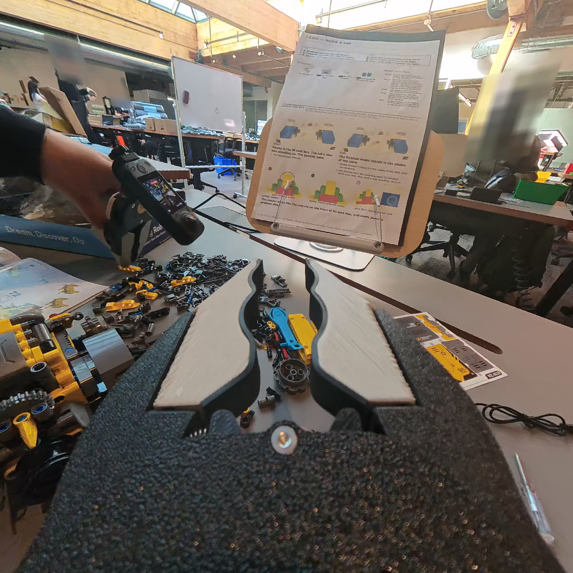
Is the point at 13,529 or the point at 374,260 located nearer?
the point at 13,529

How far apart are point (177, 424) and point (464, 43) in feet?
25.545

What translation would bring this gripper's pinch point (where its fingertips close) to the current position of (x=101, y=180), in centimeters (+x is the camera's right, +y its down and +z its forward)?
(-24.2, -12.5, 16.1)

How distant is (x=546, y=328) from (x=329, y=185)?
1.420 feet

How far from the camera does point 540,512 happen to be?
0.579ft

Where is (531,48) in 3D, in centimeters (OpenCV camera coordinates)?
(426.4, -414.5, 418.7)

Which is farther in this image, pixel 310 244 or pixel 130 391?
pixel 310 244

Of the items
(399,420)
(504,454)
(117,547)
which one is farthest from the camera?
(504,454)

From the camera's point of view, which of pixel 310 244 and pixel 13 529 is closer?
pixel 13 529

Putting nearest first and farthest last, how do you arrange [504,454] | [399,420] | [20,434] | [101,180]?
1. [399,420]
2. [20,434]
3. [504,454]
4. [101,180]

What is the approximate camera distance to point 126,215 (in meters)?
0.308

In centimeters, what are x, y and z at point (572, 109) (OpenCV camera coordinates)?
(476.1, -294.3, 400.1)

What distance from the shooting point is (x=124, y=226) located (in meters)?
0.317

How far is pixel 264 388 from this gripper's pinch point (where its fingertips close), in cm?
15.5

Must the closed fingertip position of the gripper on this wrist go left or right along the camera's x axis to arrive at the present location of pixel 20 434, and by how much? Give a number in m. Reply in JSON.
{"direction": "left", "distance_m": 0.158}

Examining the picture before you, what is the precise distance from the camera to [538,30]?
398.7 centimetres

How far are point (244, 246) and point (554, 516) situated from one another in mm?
547

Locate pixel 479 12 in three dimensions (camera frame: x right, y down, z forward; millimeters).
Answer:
(3514, -5005, 4385)

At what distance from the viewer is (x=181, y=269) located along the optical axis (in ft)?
1.390

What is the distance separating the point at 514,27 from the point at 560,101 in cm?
146.0

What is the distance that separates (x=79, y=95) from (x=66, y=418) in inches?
199.86

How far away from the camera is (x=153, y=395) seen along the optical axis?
64mm

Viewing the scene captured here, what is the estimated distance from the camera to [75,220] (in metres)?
0.456

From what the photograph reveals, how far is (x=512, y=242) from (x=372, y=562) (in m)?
1.832

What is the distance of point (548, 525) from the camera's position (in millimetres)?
176

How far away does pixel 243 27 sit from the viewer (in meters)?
4.992

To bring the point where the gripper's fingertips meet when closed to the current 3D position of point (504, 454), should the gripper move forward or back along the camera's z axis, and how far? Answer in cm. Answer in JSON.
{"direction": "forward", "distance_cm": 6.3}
